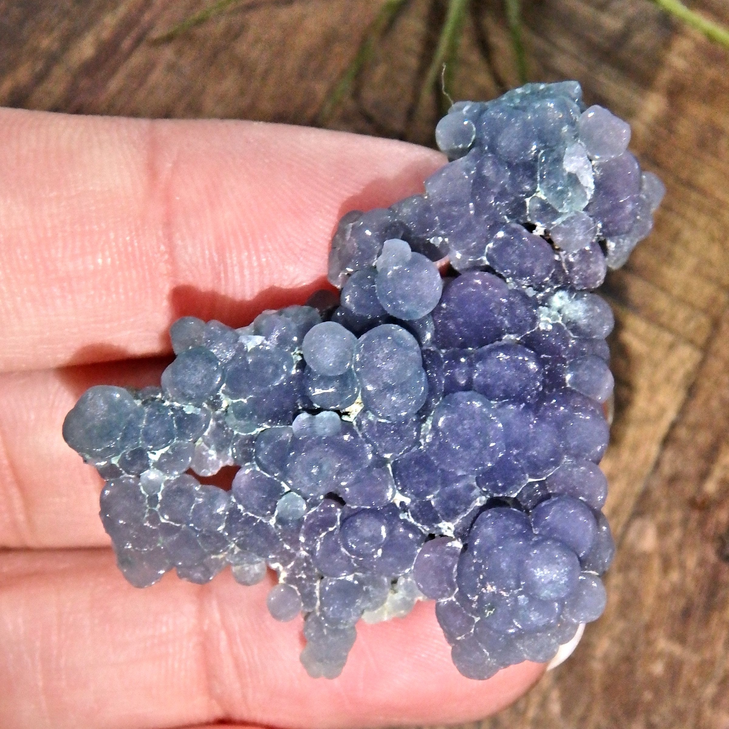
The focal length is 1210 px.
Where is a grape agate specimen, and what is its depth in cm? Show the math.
Location: (405, 405)
Edge pixels: (146, 585), (641, 173)
Apparent span = sqrt((641 - 146)^2 + (585 - 173)^2) = 644 px
Actual span ≈ 4.5 cm
Distance = focal length * actual span / apparent span = 1210 * 4.5 / 644 = 8.5 cm
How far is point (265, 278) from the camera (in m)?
0.096
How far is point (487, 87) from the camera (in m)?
0.115
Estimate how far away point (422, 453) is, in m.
0.084
